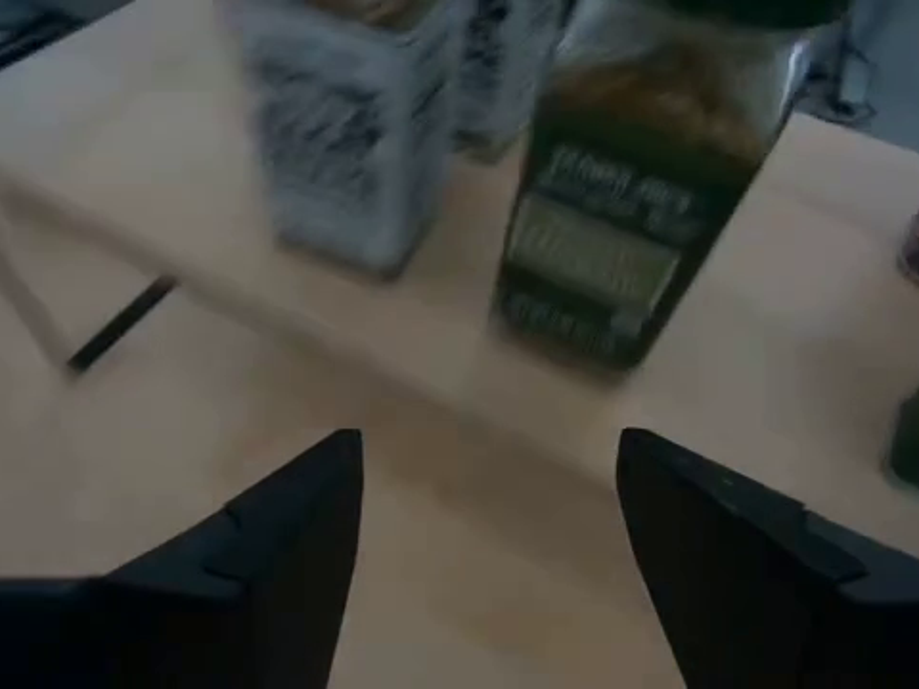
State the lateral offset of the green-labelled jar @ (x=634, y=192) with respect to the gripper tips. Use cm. right by 2.7 centimeters
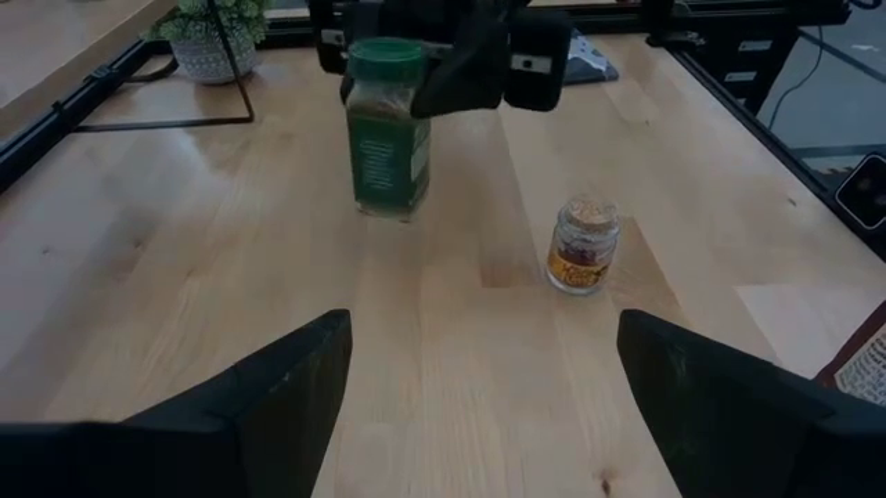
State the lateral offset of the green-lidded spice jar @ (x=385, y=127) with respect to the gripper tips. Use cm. left by 4.5 centimeters
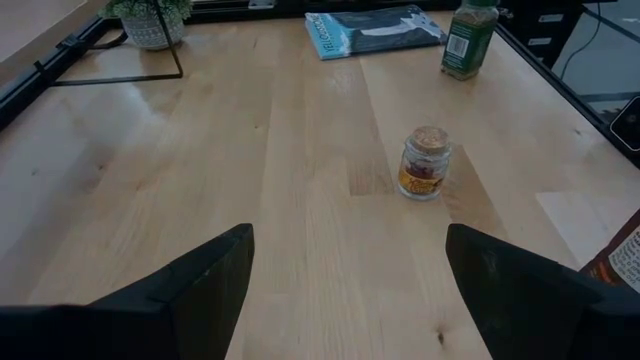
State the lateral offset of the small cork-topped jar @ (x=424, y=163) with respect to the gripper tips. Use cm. right by 7.4 centimeters
